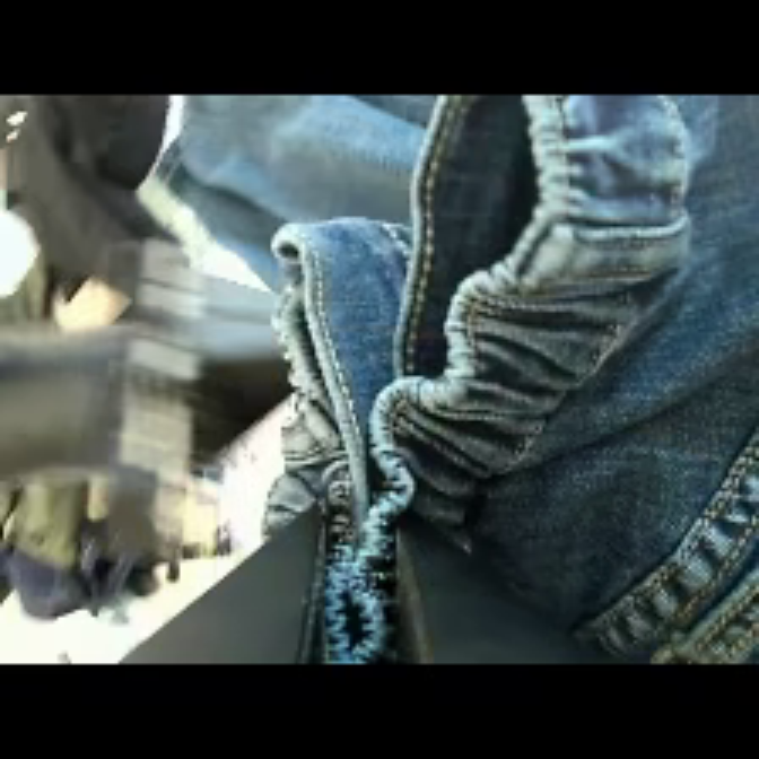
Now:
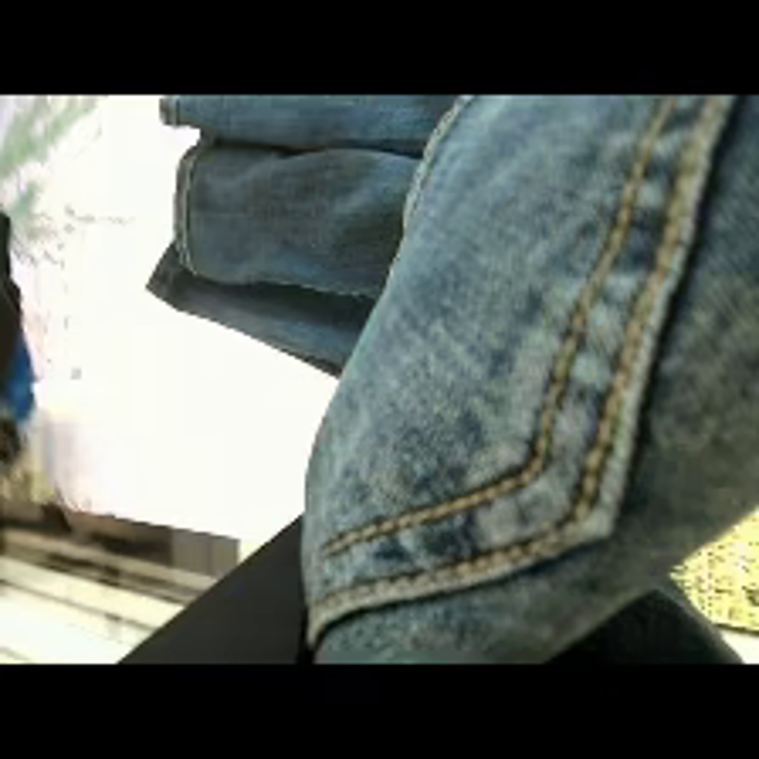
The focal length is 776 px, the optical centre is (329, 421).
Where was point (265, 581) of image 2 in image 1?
on the gripper
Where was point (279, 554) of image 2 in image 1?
on the gripper
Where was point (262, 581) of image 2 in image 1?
on the gripper
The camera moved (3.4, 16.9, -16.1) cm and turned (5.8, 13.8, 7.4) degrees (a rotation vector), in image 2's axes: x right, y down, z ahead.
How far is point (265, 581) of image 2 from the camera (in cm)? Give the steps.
Same point in image 1: it moves with the camera, so can't triangulate
Depth ≈ 14.4 cm
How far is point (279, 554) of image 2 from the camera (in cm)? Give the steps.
Same point in image 1: it moves with the camera, so can't triangulate
Depth ≈ 15.6 cm
